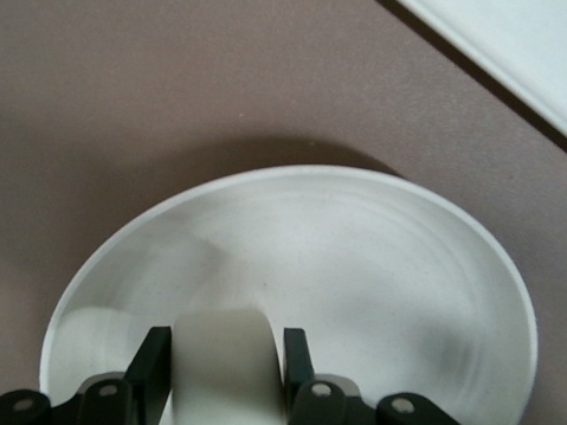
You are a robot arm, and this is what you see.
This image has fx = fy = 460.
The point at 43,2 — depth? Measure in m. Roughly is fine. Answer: About 0.14 meters from the camera.
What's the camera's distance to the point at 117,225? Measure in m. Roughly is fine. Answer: 0.17 meters.
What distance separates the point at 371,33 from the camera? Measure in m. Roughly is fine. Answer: About 0.16 meters from the camera.
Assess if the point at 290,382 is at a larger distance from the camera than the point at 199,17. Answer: No.
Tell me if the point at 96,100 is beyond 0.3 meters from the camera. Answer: No.
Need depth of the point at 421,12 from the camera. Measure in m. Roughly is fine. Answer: The camera is 0.15 meters from the point at 421,12.
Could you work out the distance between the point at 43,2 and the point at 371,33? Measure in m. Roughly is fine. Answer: roughly 0.11 meters
